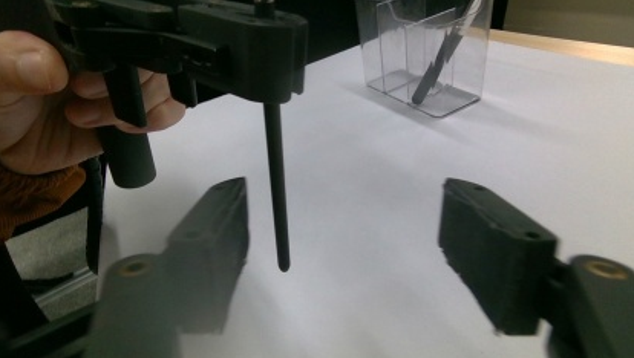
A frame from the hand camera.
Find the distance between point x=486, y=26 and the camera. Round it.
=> It's about 28 cm away.
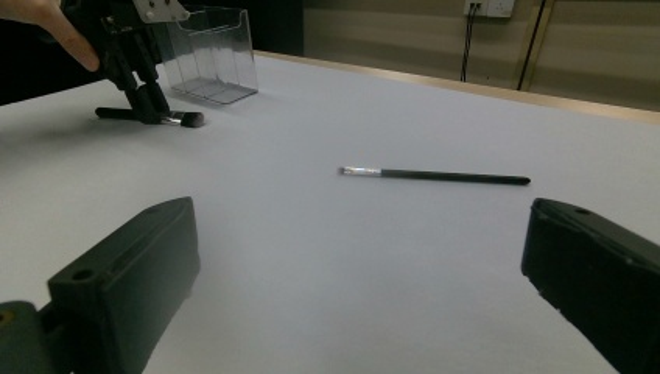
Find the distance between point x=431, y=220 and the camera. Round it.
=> It's about 24 cm away.
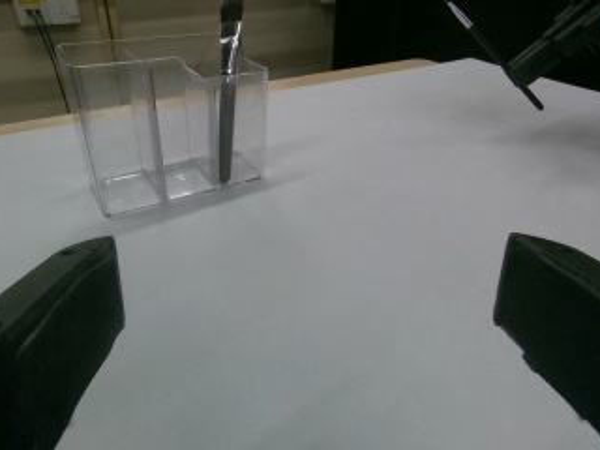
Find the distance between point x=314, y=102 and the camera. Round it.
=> It's about 48 cm away.
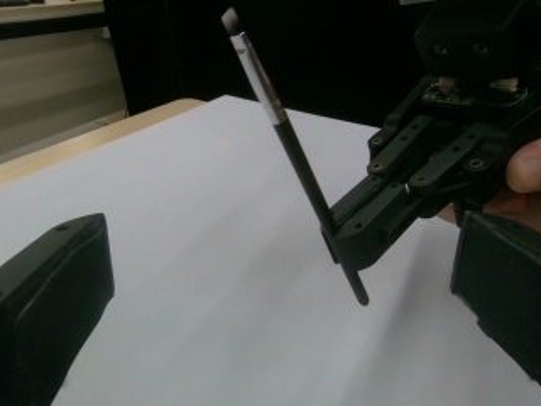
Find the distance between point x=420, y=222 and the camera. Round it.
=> It's about 35 cm away.
